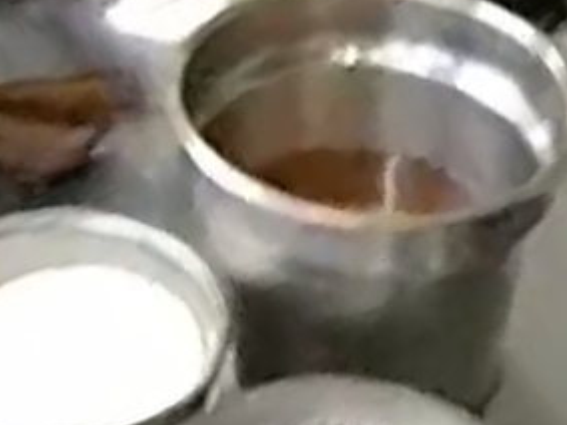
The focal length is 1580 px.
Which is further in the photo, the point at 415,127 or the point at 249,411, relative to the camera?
the point at 415,127

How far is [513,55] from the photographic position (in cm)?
93.8

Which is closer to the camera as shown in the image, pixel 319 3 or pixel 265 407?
pixel 265 407

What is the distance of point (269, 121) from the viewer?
1.044 metres

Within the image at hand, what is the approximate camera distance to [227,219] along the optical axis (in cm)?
89.0

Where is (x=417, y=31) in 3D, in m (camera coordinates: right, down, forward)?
(0.086, -0.116, 1.005)

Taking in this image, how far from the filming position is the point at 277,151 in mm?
1057

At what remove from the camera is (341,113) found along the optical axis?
40.98 inches

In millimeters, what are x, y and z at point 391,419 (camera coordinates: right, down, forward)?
(61, 117, 886)

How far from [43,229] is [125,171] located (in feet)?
0.896

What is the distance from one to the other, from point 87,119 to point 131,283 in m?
0.286

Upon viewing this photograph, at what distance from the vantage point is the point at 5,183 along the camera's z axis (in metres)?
1.185

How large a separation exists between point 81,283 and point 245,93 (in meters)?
0.175

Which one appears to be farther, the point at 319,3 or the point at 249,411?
the point at 319,3

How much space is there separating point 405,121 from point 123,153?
0.275 meters

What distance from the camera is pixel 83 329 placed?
909 mm

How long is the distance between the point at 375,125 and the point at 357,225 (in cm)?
20.5

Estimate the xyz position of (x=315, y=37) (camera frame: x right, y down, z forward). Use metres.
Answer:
(0.021, -0.112, 1.008)

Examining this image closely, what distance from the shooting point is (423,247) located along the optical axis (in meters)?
0.852

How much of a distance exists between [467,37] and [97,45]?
388 mm

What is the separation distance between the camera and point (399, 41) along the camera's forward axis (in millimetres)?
1009
